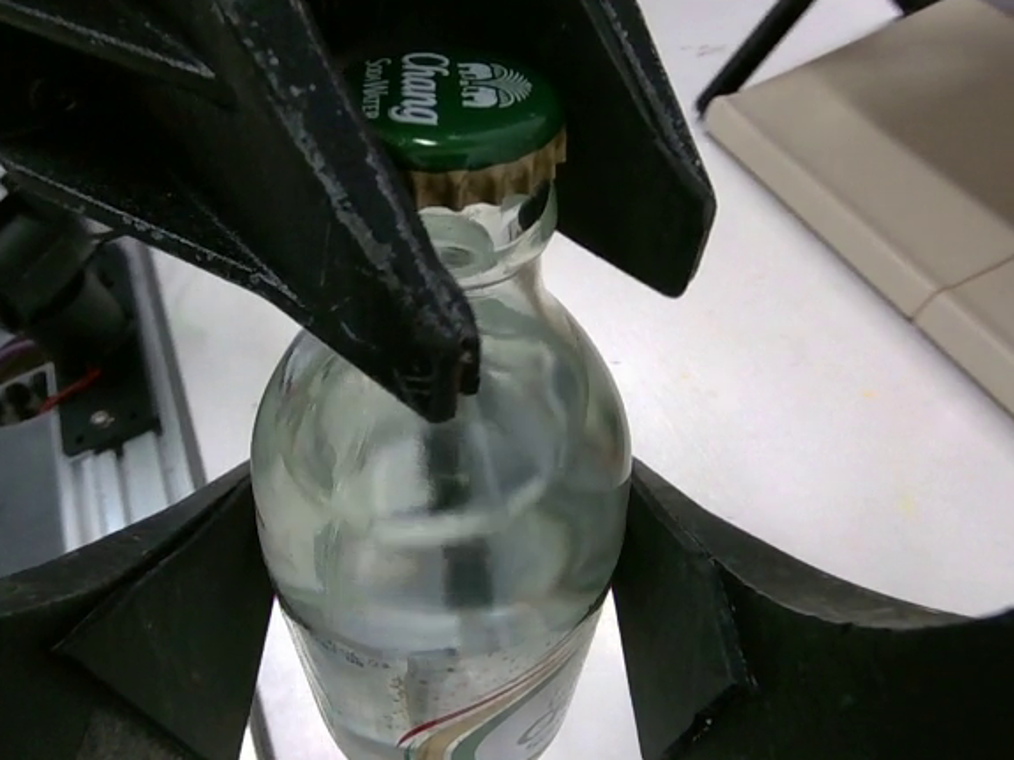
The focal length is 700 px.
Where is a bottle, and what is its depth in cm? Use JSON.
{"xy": [441, 558], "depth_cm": 9.6}
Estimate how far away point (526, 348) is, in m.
0.089
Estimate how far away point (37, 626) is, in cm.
6.2
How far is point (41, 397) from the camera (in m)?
0.510
